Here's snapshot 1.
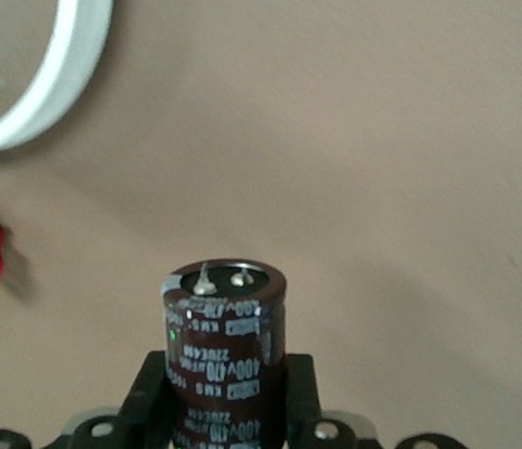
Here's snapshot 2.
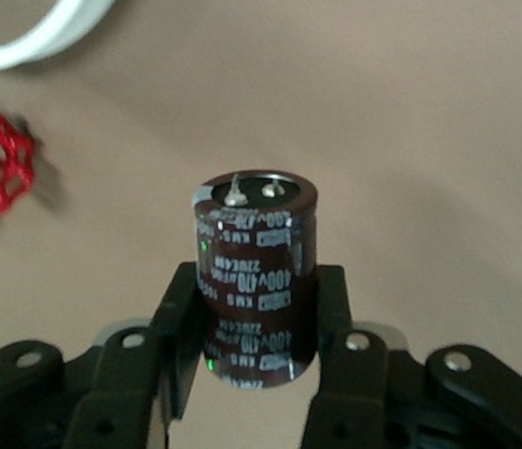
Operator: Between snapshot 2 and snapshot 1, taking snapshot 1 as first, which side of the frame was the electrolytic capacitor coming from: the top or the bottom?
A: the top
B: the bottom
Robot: B
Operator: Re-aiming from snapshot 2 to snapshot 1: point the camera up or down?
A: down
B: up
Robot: B
